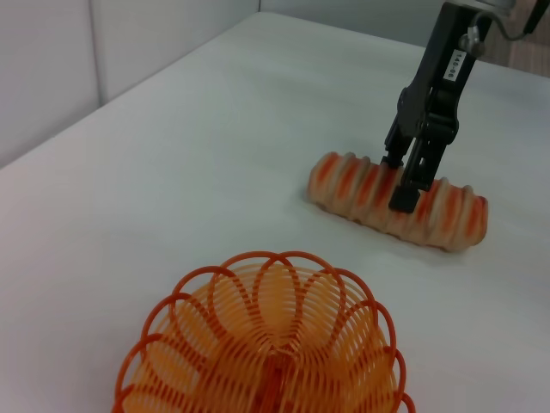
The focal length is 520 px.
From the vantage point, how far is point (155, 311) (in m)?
0.261

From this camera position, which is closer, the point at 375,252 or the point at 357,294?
the point at 357,294

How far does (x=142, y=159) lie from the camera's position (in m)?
0.457

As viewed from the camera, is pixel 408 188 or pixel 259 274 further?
pixel 408 188

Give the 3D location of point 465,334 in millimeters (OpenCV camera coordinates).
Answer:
(124, 80, 336)

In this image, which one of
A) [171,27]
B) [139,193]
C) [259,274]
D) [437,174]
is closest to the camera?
[259,274]

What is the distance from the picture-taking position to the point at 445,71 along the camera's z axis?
32.5 centimetres

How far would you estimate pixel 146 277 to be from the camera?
0.347 m

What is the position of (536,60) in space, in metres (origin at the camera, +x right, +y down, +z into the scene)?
(1.186, -0.659, 2.346)

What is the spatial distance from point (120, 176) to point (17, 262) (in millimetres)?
115

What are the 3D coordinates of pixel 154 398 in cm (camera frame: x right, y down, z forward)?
(-5.4, 8.8, 24.6)

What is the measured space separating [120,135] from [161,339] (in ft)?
0.897

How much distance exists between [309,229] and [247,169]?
9.1 cm

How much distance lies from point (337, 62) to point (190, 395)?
0.518 meters

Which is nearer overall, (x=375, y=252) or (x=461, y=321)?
(x=461, y=321)

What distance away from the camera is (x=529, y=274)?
38.7 cm

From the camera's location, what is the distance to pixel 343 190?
39.8 cm

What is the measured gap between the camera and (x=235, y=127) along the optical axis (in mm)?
519

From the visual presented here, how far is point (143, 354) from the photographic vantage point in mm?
249

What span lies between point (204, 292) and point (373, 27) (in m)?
0.604

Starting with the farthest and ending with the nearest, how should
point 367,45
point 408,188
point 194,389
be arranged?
point 367,45 → point 408,188 → point 194,389

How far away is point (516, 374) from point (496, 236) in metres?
0.134

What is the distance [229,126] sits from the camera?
1.698ft
